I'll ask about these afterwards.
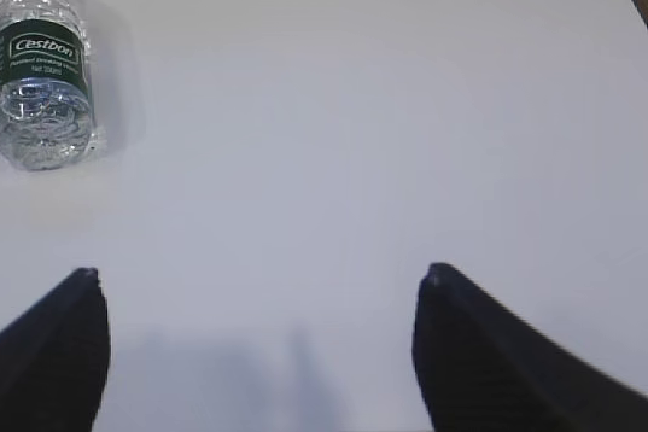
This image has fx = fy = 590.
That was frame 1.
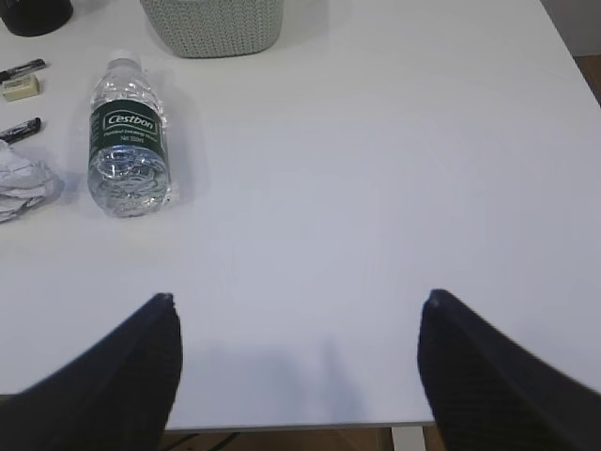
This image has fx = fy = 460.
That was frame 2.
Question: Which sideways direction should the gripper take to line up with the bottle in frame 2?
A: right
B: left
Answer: B

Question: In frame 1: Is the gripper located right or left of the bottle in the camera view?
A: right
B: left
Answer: A

